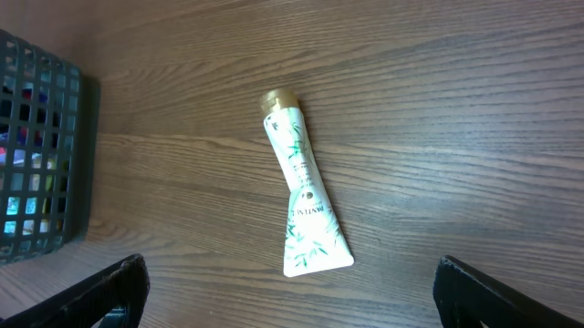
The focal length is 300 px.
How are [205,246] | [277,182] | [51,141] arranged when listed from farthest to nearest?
[51,141] > [205,246] > [277,182]

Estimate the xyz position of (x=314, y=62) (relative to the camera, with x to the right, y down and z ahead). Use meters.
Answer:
(0.032, -0.129, 0.380)

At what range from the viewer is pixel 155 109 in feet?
1.653

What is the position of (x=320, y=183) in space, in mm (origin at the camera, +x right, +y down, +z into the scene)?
(35, 23, 331)

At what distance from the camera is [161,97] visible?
0.500 m

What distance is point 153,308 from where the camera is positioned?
456 millimetres

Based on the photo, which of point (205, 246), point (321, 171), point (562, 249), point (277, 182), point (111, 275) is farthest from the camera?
point (205, 246)

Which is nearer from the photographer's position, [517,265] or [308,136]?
[517,265]

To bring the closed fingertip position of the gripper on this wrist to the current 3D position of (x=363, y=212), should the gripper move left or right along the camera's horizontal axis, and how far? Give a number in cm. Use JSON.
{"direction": "right", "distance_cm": 8.3}

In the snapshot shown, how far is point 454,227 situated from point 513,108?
12.6 cm

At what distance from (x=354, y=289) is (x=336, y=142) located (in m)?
0.167

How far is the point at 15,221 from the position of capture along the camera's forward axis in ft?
1.484

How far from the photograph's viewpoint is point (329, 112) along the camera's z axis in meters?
0.362

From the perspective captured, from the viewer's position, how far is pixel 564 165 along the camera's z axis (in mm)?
258

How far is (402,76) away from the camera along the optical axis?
32.8cm

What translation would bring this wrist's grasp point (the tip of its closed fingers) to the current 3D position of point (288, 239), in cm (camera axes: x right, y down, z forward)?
(0.0, 4.9, 23.0)

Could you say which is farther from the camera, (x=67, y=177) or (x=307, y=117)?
(x=67, y=177)

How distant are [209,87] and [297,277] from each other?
0.997ft

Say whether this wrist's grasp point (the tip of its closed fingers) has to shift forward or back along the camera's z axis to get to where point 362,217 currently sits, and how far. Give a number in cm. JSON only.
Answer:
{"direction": "forward", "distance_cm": 23.6}

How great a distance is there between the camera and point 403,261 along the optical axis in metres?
0.307

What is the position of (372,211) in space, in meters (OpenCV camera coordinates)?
(0.092, 0.054, 0.326)

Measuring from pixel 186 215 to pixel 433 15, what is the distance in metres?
0.414

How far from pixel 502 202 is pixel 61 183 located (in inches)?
25.06

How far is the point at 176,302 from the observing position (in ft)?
1.433

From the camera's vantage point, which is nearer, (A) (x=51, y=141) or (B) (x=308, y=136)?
(B) (x=308, y=136)

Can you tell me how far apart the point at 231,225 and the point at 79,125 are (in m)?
0.370

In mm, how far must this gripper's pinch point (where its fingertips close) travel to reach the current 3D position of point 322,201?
230
